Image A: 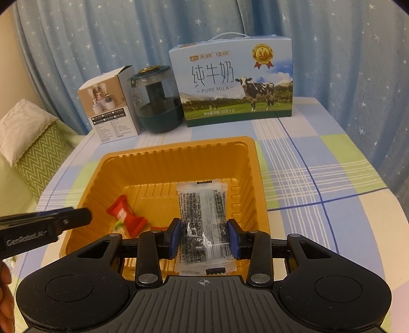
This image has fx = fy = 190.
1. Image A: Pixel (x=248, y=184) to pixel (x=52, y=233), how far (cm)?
about 22.9 centimetres
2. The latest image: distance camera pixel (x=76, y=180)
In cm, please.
about 41.5 centimetres
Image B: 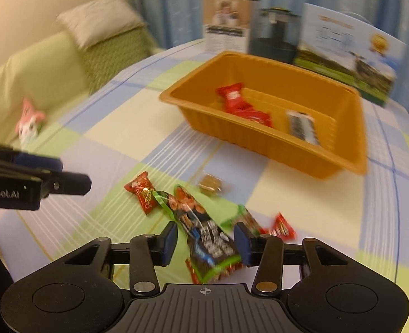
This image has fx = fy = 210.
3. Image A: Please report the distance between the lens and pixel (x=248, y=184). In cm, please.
about 25.1 centimetres
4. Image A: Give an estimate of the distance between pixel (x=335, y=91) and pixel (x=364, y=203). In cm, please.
about 46.1 centimetres
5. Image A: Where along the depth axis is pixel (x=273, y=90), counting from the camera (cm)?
about 40.3 centimetres
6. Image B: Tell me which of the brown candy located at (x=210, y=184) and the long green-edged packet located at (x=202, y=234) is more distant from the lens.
the brown candy
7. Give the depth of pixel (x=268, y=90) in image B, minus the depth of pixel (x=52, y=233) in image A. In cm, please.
26.8 centimetres
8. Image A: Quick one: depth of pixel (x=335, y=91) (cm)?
about 49.4 centimetres
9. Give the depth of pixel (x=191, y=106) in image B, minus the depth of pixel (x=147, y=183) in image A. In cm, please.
-10.2 centimetres
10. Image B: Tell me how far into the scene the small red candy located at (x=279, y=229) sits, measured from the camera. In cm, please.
about 19.0 centimetres
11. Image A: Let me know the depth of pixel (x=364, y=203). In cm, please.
about 23.6 centimetres
